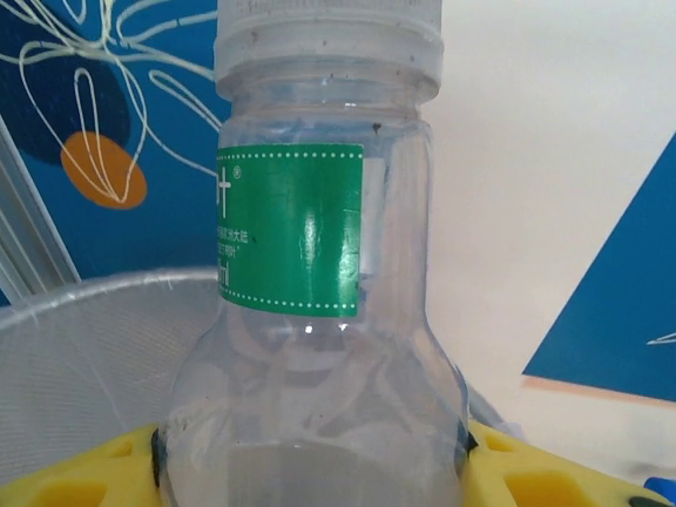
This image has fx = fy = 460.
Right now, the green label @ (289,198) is 0.053 m from the gripper tips.
